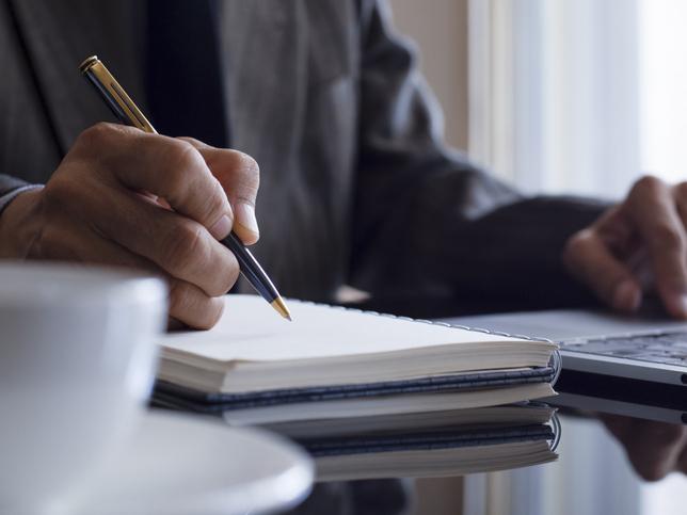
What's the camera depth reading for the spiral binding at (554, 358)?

Its depth is about 59.5 cm.

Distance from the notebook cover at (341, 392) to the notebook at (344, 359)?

Around 1.2 cm, point to point.

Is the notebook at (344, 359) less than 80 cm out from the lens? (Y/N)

Y

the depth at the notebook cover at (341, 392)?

54.6 cm or so.

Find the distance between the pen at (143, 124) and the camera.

I'd say 69.4 cm.

